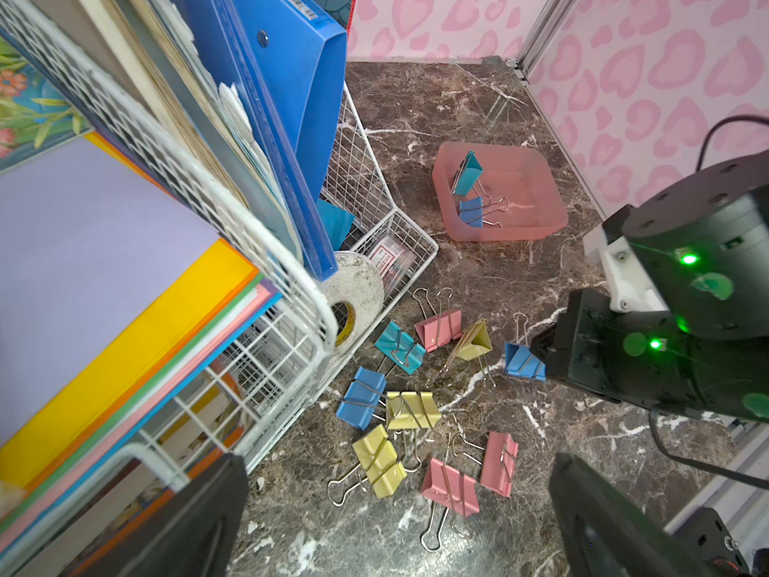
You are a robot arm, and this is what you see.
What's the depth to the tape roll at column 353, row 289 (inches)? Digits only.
11.5

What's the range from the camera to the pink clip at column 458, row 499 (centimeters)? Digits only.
30.0

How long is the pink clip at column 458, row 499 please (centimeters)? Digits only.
5.5

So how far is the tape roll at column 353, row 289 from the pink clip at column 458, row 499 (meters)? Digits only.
0.207

